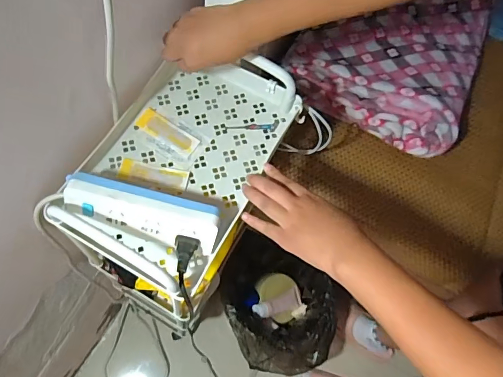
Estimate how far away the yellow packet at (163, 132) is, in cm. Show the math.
Opposite edges: (139, 114), (194, 151)
Physical size ≈ 9.1 cm
Size in the image = √((194 - 139)² + (151 - 114)²) = 66 px
Focal length ≈ 400 px
Distance = focal length × physical size / size in the image = 400 × 9.1 / 66 = 55.2 cm
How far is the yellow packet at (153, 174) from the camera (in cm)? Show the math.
Opposite edges: (119, 167), (187, 182)
Physical size ≈ 9.1 cm
Size in the image = √((187 - 119)² + (182 - 167)²) = 70 px
Distance = focal length × physical size / size in the image = 400 × 9.1 / 70 = 52.0 cm
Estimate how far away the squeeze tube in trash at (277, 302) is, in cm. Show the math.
Opposite edges: (252, 311), (299, 290)
Physical size ≈ 13.4 cm
Size in the image = √((299 - 252)² + (311 - 290)²) = 51 px
Distance = focal length × physical size / size in the image = 400 × 13.4 / 51 = 105.1 cm
